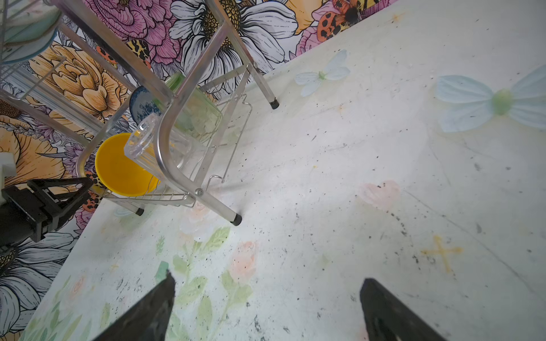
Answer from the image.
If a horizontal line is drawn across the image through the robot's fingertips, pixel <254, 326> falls below it.
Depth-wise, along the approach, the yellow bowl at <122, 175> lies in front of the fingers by 25 centimetres.
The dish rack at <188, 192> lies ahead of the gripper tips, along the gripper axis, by 13 centimetres.
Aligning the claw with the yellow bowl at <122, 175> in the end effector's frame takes 26 centimetres to the left and 6 centimetres down.
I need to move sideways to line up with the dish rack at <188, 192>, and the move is 9 centimetres to the left.
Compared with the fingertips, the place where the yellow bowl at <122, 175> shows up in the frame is higher.
